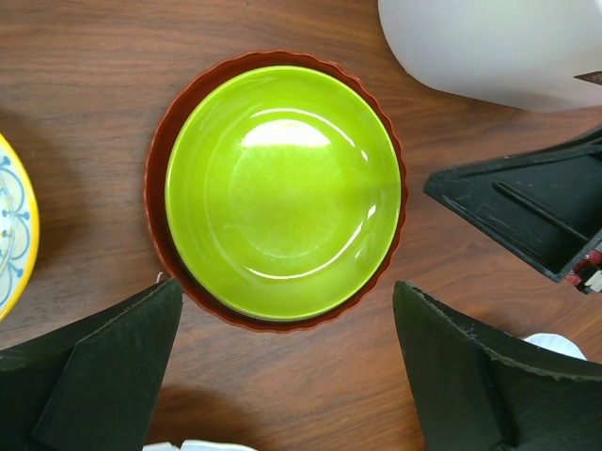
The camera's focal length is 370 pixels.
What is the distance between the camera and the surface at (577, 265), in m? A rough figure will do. 0.18 meters
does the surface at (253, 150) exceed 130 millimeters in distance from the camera yep
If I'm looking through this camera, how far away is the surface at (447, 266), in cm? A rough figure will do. 31 centimeters
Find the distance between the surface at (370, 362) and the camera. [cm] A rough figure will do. 28 centimeters
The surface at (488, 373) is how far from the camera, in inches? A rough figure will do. 3 inches
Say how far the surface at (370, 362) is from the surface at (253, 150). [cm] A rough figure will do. 18 centimeters
